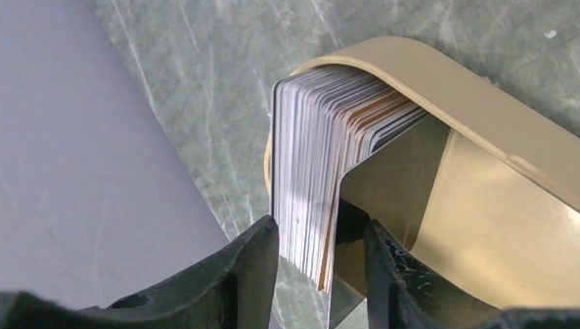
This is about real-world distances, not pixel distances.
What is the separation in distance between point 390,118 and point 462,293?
0.229 feet

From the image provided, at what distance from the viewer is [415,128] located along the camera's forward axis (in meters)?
0.14

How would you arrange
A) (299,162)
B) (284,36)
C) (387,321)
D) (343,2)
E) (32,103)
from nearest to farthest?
1. (387,321)
2. (299,162)
3. (343,2)
4. (284,36)
5. (32,103)

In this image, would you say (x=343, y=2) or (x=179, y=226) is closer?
(x=343, y=2)

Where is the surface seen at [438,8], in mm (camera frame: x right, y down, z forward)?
(55, -58, 152)

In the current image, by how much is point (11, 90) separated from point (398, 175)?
11.13 inches

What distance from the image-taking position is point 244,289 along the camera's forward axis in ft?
0.32

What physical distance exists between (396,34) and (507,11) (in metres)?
0.04

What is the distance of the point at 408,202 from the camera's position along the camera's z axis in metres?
0.17

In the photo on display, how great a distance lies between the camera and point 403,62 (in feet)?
0.46

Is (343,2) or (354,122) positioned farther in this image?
(343,2)

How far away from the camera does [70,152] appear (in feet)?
1.05

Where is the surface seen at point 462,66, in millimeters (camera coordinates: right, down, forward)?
(63, -36, 148)

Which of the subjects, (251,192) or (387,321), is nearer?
(387,321)

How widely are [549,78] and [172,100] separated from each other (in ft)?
0.80

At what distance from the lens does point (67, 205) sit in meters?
0.31

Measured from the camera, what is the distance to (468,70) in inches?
6.02

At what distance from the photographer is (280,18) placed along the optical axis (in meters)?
0.21

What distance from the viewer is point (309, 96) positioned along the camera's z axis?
0.14m

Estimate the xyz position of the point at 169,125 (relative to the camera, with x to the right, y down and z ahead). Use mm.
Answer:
(-89, -29, 329)

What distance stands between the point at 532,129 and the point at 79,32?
328 mm

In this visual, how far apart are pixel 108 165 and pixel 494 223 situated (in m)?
0.28

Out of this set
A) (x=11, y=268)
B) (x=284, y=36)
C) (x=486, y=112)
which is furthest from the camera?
(x=11, y=268)
